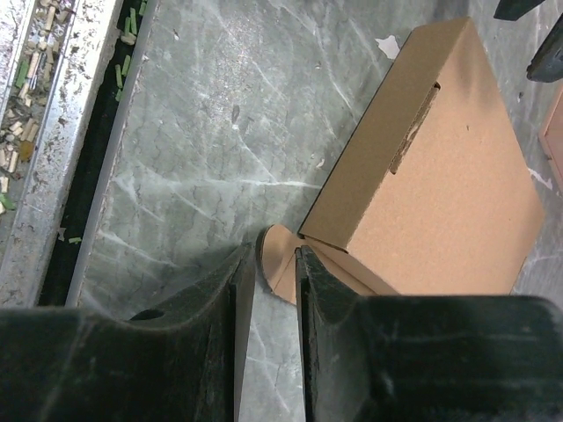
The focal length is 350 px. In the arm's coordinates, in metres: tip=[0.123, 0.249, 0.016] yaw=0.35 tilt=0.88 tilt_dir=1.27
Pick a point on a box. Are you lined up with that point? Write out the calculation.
Box: pixel (427, 208)
Spot straight below the gripper: (270, 242)
Offset right in the image ~ 0.071 m
Offset up in the image ~ 0.011 m
Image right, in the arm's axes = (cos(yaw), sin(yaw)) = (cos(0.35), sin(0.35)) = (0.939, 0.343)
Image up, in the arm's axes = (-sin(yaw), cos(yaw)) = (-0.343, 0.939)
Move = offset right * image right + offset up * image up = 0.071 * (0.939, 0.343) + 0.011 * (-0.343, 0.939) = (0.063, 0.035) m
Goal = tip + move = (0.123, 0.249) + (0.063, 0.035) = (0.186, 0.284) m
Distance to move = sqrt(0.063**2 + 0.035**2) = 0.072 m
Lined up (within 0.02 m)? 0.072 >= 0.02, so no
